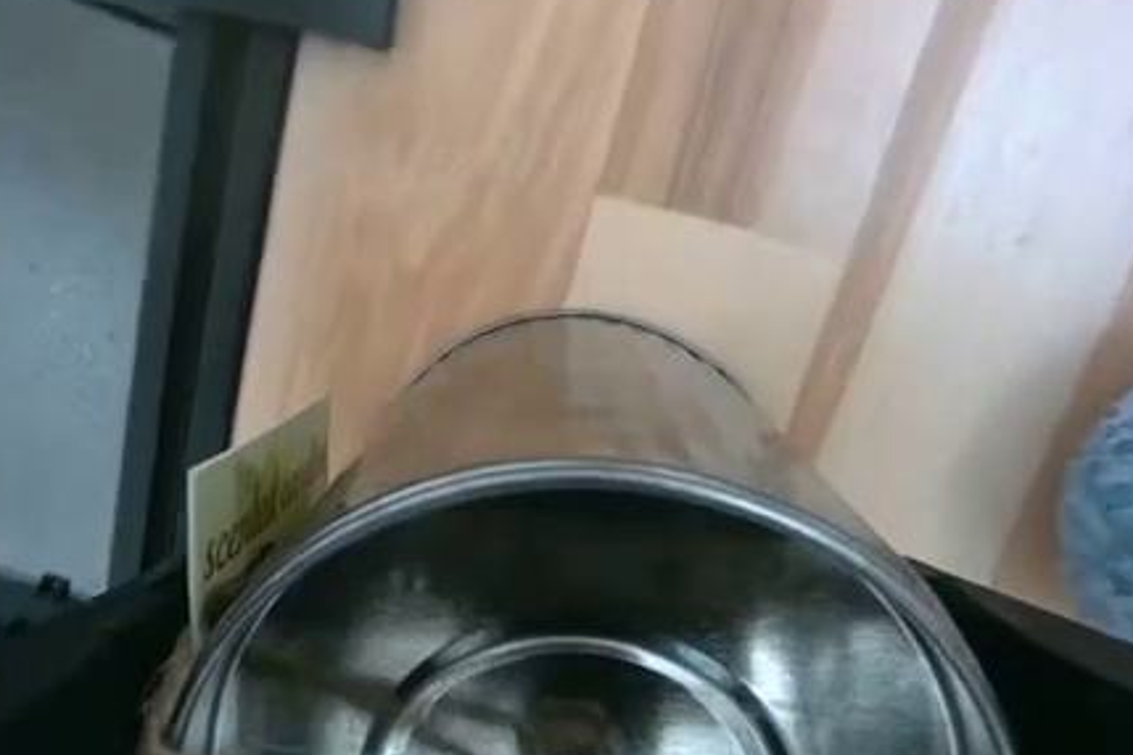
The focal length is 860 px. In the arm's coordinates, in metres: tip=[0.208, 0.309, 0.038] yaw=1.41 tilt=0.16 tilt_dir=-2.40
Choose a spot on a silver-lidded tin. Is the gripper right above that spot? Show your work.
Silver-lidded tin: pixel (587, 619)
Where the gripper would land: (554, 586)
Gap right in the picture ≈ 0.004 m
Gap up in the picture ≈ 0.013 m, after correcting for the viewing angle (in raw pixels, the point is below the landing spot)
Picture right, in the arm's axes = (cos(yaw), sin(yaw)) = (cos(1.41), sin(1.41)) = (0.160, 0.987)
Picture up, in the arm's axes = (-sin(yaw), cos(yaw)) = (-0.987, 0.160)
Move = gap right × picture right + gap up × picture up = 0.004 × (0.160, 0.987) + 0.013 × (-0.987, 0.160) = (-0.012, 0.006) m
Target = tip + move = (0.208, 0.309) + (-0.012, 0.006) = (0.196, 0.315) m
Distance to move = √((-0.012)² + 0.006²) = 0.013 m
Lined up (within 0.02 m)? 0.013 < 0.02, so yes
